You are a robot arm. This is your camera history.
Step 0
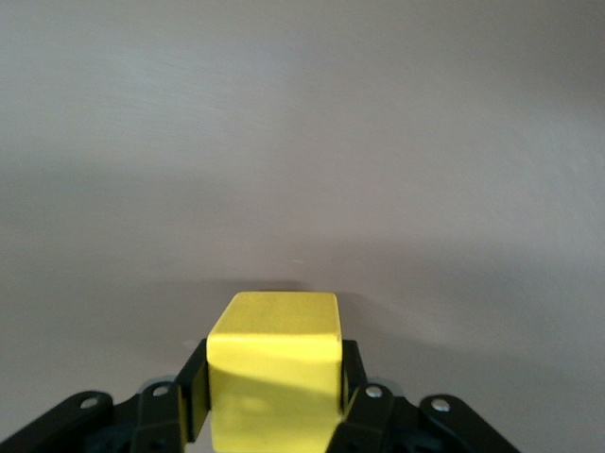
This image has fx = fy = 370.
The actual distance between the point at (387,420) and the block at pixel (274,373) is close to 4.8 cm.
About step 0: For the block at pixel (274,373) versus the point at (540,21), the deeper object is the point at (540,21).
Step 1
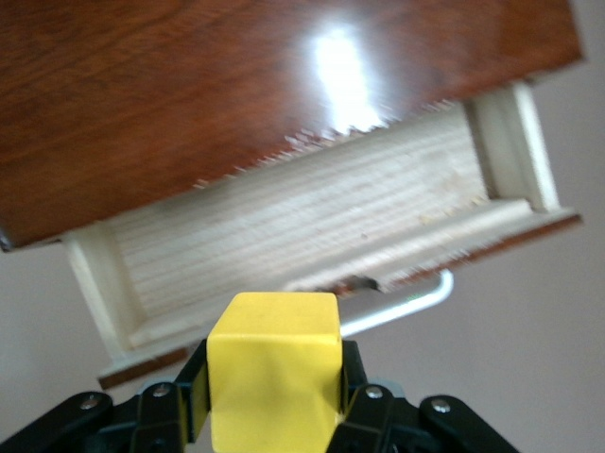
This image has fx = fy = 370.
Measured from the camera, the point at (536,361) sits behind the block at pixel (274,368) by 31.4 cm.
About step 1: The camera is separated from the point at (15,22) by 19.1 cm.
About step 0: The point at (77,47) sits 19.3 cm from the camera.
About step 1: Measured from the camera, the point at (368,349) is 42.9 cm away.
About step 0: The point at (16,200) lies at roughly 20.7 cm from the camera.
